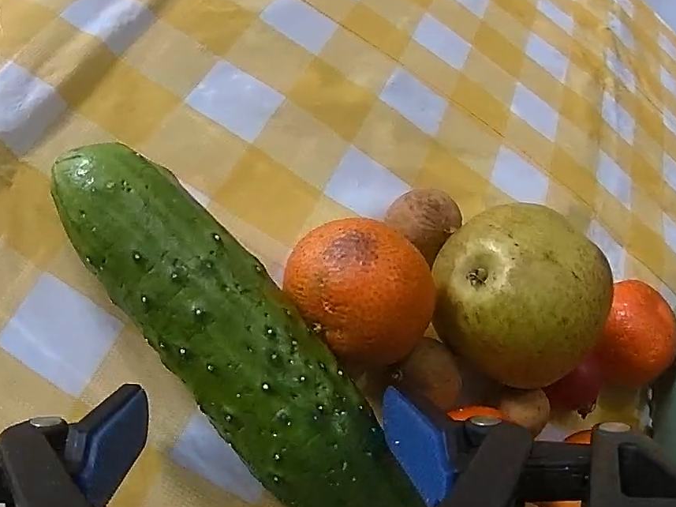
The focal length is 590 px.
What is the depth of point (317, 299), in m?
0.165
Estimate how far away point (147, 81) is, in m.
0.210
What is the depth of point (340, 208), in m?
0.216
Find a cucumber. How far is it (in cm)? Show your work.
Position in the image: (215, 328)
Edge pixels: (187, 388), (291, 305)
Apparent size = √((291 − 187)² + (388 − 305)²) = 133 px
Physical size ≈ 3.5 cm
Depth = focal length × physical size ÷ apparent size = 590 × 3.5 ÷ 133 = 15.5 cm
